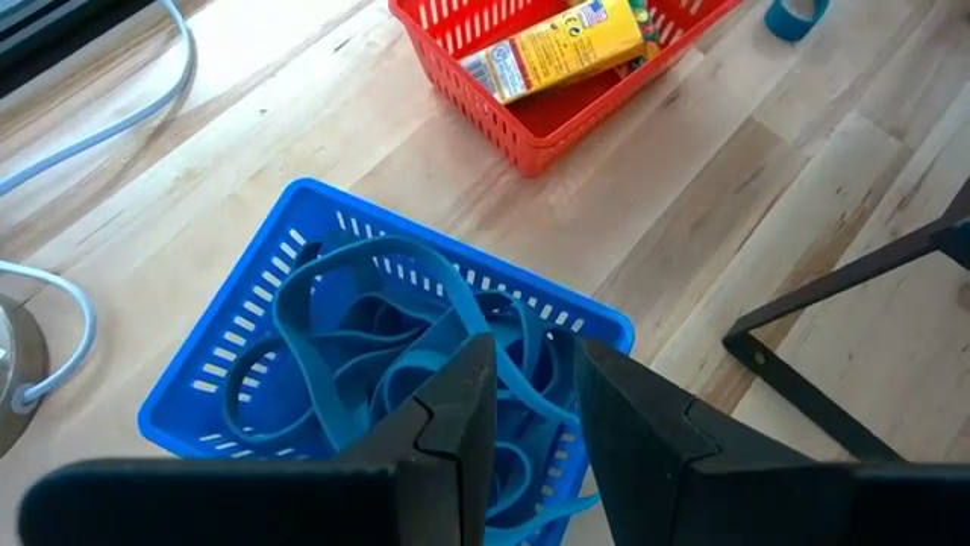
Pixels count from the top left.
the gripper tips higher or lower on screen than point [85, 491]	higher
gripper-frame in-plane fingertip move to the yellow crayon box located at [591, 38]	1.7 in to the right / 3.3 in up
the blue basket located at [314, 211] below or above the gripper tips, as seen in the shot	above
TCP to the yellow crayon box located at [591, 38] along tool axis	7.2 in
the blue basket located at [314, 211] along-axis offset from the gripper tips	4.3 in
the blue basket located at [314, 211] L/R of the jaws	left
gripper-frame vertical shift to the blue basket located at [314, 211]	0.4 in up
